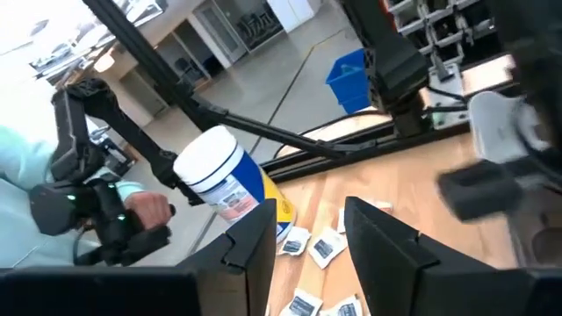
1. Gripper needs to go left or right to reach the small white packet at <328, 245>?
right
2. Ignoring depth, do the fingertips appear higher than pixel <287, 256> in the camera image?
yes
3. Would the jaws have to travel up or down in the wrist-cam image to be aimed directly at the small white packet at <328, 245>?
down
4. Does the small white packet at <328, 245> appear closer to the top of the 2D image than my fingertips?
no
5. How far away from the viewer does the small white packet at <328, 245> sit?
42.6 cm
